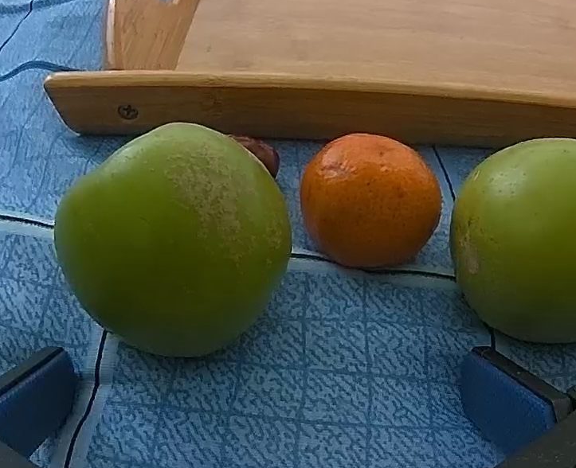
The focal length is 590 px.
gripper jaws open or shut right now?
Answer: Open, jaws apart
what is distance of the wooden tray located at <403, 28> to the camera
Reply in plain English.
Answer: The picture puts the wooden tray located at <403, 28> at a depth of 29.1 cm.
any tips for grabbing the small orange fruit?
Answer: Centre the jaws over it and close gently so you don't bruise it or bump the fruit on either side.
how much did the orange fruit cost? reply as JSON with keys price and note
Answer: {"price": null, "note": "can't tell the price from the photo"}
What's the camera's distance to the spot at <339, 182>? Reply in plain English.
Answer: In camera coordinates, the spot at <339, 182> has a depth of 16.3 cm.
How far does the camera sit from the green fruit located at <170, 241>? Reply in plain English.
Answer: The z-distance from the camera to the green fruit located at <170, 241> is 12.3 cm.
